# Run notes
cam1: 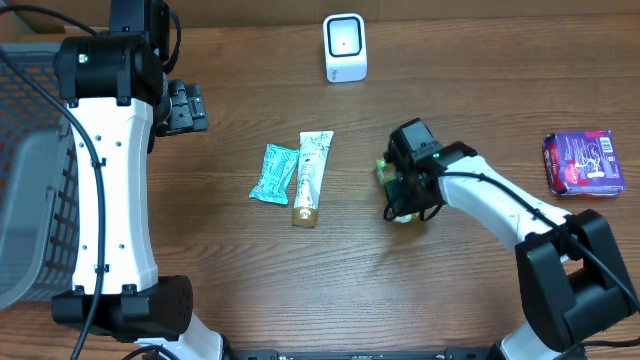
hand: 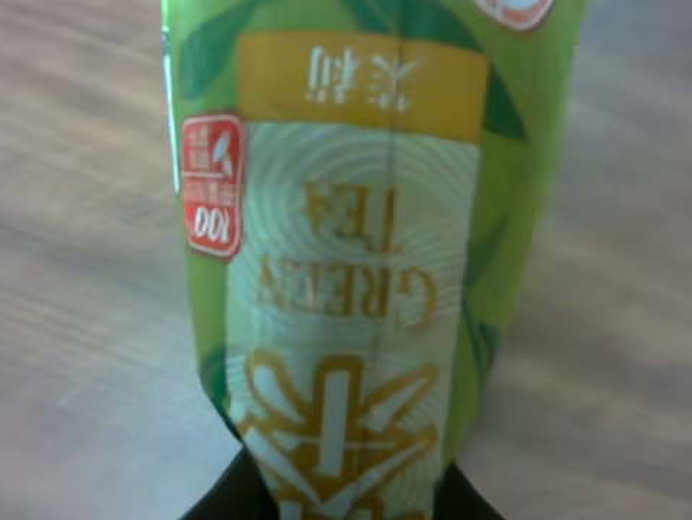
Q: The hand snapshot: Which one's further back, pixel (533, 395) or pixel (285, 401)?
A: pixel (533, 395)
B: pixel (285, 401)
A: A: pixel (533, 395)
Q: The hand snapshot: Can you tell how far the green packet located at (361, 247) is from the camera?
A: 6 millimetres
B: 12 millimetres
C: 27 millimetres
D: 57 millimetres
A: D: 57 millimetres
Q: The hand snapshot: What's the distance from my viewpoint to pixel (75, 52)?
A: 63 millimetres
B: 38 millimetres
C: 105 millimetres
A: C: 105 millimetres
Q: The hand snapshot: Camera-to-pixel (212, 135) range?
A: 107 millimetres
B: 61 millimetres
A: B: 61 millimetres
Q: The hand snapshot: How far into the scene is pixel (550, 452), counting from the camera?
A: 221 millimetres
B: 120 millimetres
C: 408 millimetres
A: B: 120 millimetres
